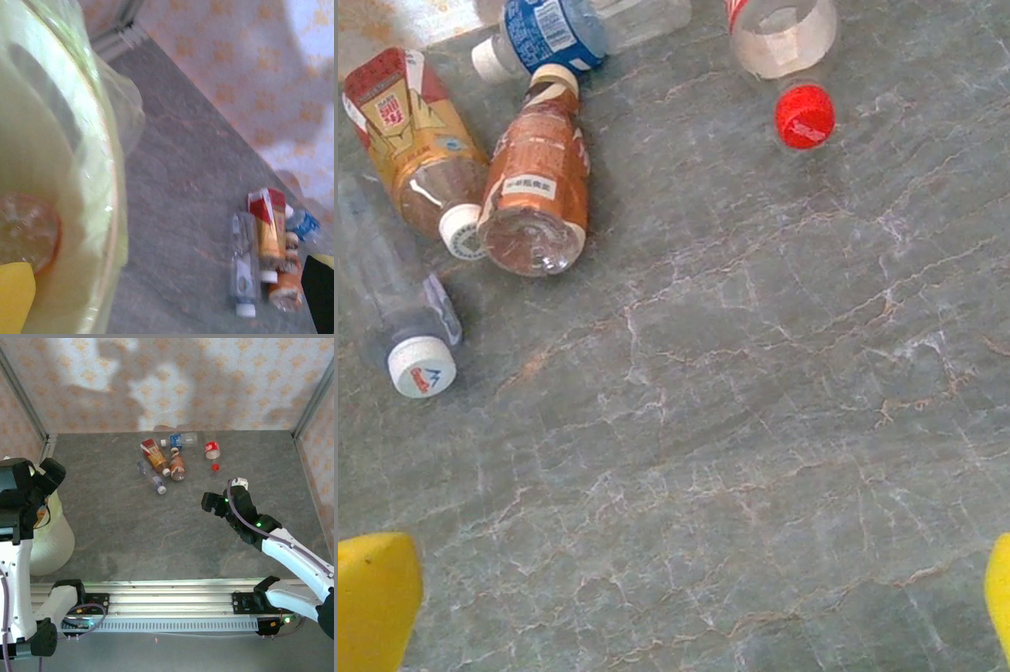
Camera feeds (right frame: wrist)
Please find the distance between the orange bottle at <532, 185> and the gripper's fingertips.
25.1 centimetres

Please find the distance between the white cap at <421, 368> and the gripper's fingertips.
25.8 centimetres

